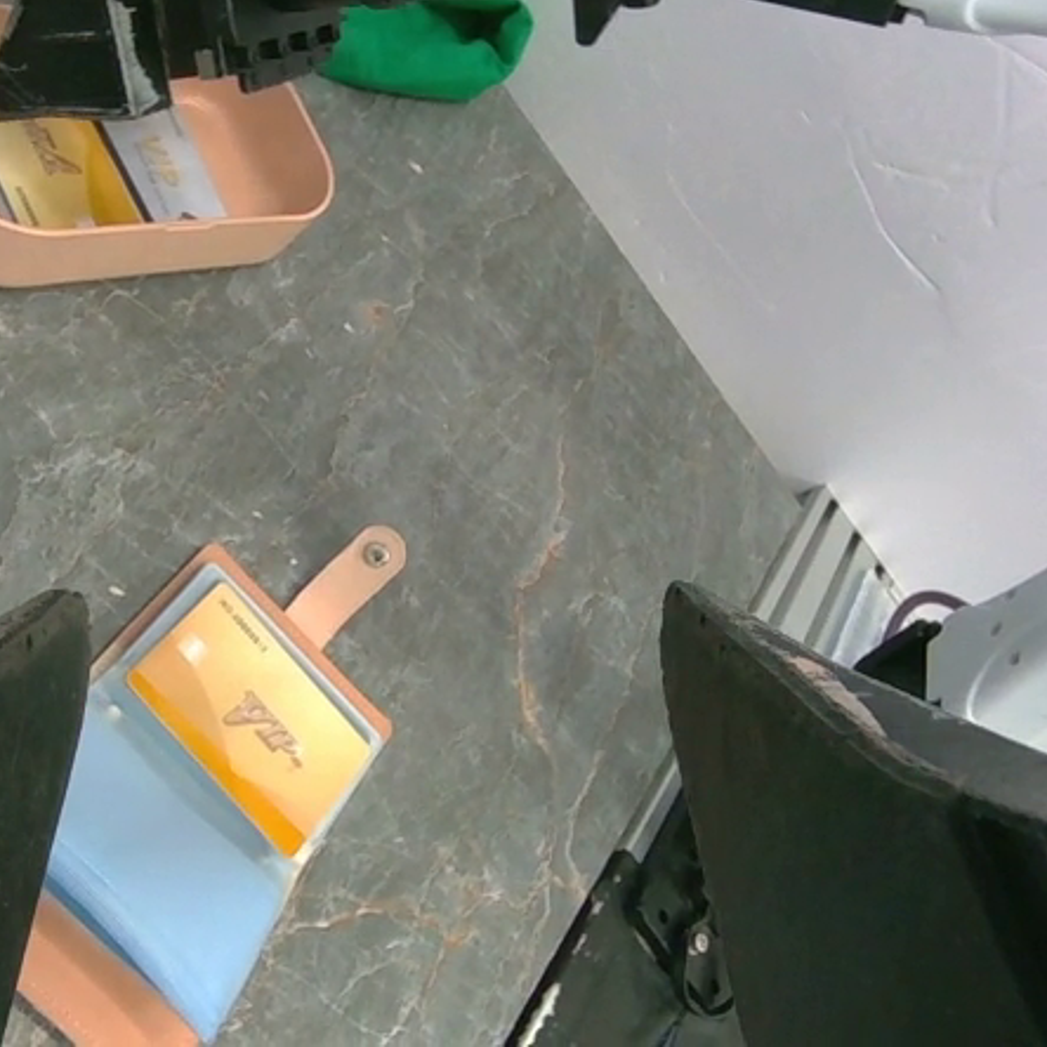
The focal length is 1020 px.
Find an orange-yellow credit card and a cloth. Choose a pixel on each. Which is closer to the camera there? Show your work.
Orange-yellow credit card: at (225, 687), depth ≈ 35.5 cm
Cloth: at (427, 50), depth ≈ 59.5 cm
Comparison: 35.5 < 59.5
Closer to the camera: orange-yellow credit card
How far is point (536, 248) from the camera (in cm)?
63.0
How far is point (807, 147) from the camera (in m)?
0.643
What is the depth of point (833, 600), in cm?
68.0
